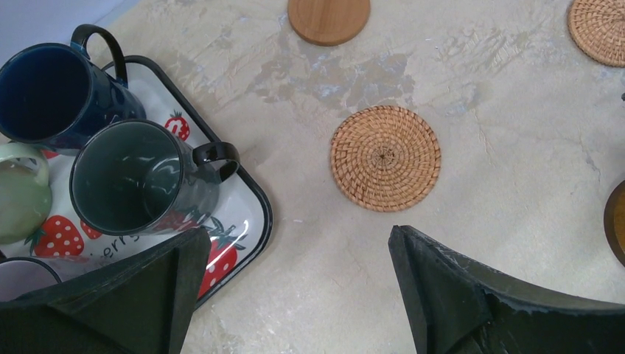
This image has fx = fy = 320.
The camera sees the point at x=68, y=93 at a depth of 29.1 centimetres.
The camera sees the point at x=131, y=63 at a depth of 34.0 centimetres.
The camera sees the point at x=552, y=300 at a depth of 6.2 centimetres.
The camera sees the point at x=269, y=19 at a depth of 35.4 centimetres.
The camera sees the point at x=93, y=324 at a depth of 7.3 centimetres.
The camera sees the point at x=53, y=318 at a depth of 6.2 centimetres.
